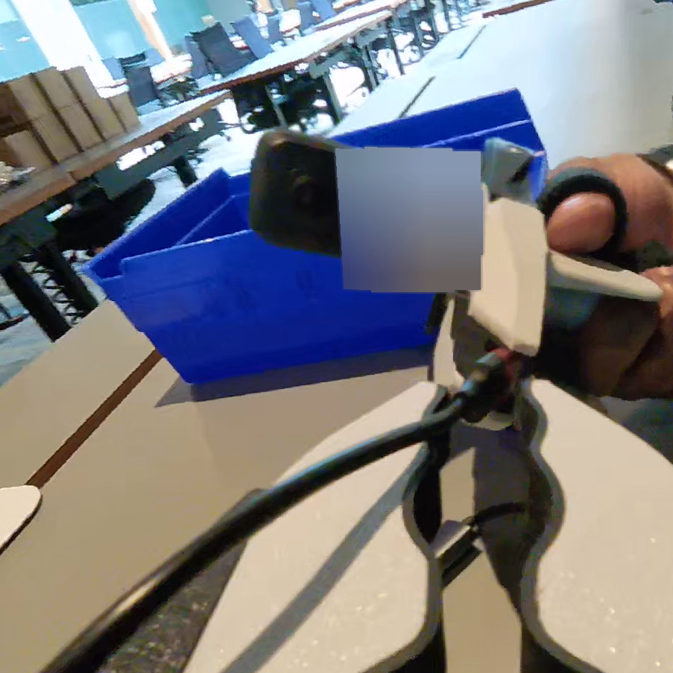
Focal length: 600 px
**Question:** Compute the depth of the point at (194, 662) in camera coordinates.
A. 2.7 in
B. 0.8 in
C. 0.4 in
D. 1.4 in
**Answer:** A

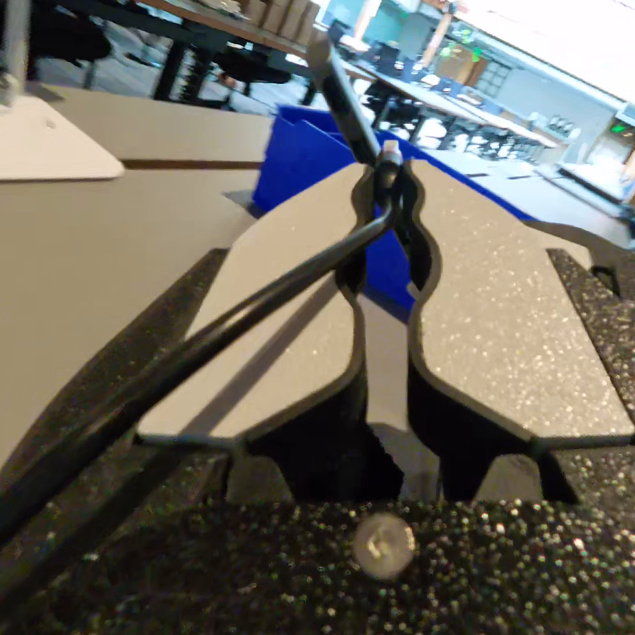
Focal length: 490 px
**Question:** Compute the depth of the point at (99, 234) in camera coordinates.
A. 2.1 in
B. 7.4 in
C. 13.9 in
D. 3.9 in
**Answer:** C

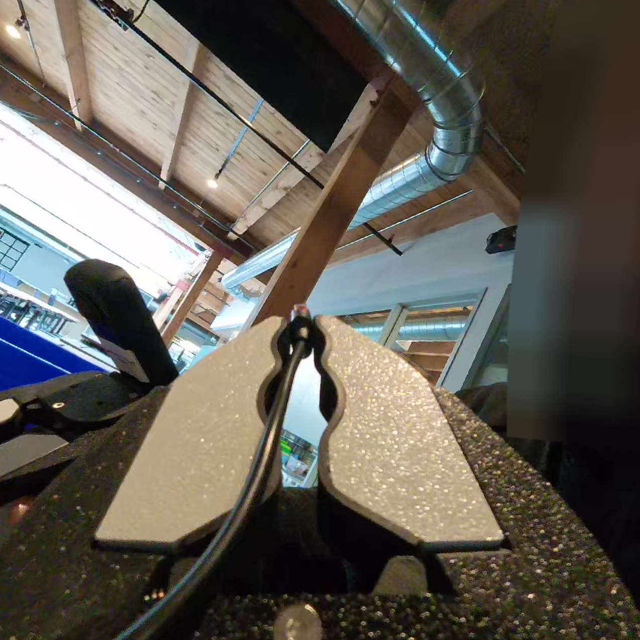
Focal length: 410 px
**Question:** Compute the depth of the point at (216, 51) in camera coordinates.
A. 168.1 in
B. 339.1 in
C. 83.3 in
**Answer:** C

